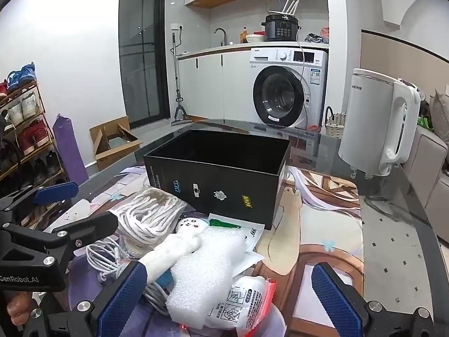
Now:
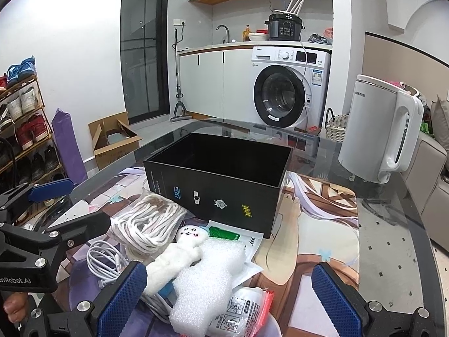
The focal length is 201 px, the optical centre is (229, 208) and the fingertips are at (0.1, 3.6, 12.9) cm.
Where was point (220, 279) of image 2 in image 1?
[220, 265]
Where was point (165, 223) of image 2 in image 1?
[165, 214]
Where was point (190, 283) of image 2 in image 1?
[188, 269]
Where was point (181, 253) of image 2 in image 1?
[180, 242]
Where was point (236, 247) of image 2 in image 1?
[237, 235]
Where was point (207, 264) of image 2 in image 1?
[206, 251]
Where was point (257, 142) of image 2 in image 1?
[256, 136]
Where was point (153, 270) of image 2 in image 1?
[151, 258]
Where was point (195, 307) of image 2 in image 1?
[193, 292]
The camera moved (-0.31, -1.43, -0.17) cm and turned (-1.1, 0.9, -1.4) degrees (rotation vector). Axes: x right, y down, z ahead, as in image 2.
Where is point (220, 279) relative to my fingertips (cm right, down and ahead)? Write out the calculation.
Match in image 1: (220, 265)
Lens distortion: too large to triangulate
Depth: about 13.9 cm
Right of the camera: about -0.7 cm
Down from the camera: about 5.2 cm
Offset = (right, down, depth) - fingertips = (-0.7, 5.2, 13.9) - (0.1, 3.6, 12.9) = (-0.8, 1.6, 1.0) cm
Between the fingers? maybe
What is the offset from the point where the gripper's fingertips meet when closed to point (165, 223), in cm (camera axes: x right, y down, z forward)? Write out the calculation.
Match in image 1: (165, 214)
Lens distortion: too large to triangulate
Depth: about 19.9 cm
Right of the camera: about -6.6 cm
Down from the camera: about 1.6 cm
Offset = (right, down, depth) - fingertips = (-6.6, 1.6, 19.9) - (0.1, 3.6, 12.9) = (-6.7, -2.0, 7.0) cm
Between the fingers? no
